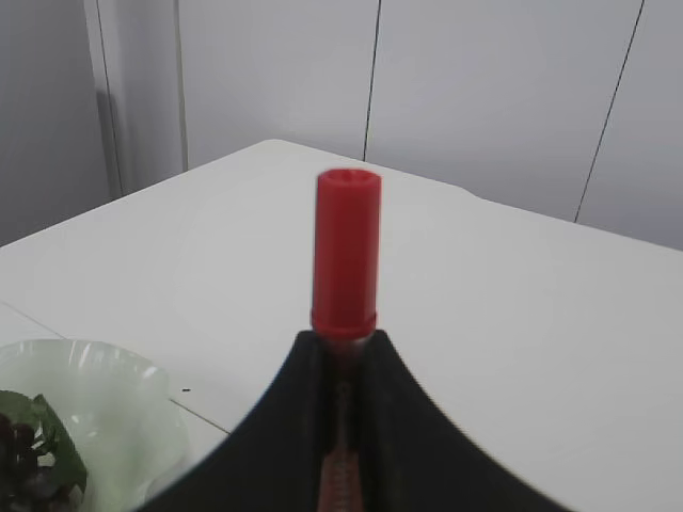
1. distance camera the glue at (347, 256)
103 mm
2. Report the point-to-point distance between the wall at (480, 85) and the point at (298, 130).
401 mm
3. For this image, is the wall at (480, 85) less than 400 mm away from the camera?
No
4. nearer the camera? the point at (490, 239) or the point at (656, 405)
The point at (656, 405)
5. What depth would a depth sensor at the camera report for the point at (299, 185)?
895 mm
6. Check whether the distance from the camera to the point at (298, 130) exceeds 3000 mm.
No
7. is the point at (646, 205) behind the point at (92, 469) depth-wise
Yes
